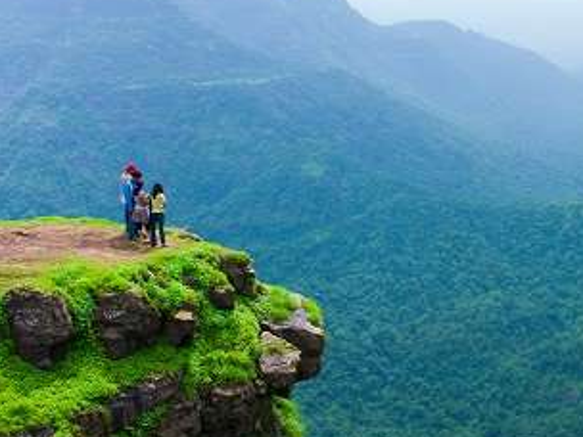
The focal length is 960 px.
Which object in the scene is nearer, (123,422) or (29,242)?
(123,422)

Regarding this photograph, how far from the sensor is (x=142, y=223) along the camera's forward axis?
2515cm

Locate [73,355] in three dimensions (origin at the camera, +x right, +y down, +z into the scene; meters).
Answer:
(-4.10, 2.63, 18.90)

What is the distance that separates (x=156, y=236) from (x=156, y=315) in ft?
17.6

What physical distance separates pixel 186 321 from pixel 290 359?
2.68 meters

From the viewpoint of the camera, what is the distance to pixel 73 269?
800 inches

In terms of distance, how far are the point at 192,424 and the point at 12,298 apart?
164 inches

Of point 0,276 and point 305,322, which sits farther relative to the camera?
point 305,322

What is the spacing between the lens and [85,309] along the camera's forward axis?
19149 millimetres

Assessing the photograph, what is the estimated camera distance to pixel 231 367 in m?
20.1

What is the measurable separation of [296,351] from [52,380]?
577 centimetres

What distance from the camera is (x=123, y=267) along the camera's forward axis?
20747 millimetres

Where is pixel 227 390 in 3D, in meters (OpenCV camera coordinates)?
(-1.29, 3.50, 19.72)

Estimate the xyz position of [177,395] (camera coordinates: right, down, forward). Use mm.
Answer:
(-2232, 3523, 19345)

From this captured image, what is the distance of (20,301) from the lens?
61.4 ft

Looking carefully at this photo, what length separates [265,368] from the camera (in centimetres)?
2093

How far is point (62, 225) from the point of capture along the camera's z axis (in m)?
28.1

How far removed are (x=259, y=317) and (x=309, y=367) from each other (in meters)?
1.70

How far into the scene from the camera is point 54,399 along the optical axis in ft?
57.7

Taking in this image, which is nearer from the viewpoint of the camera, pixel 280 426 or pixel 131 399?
pixel 131 399

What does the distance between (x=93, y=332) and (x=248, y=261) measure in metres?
5.40
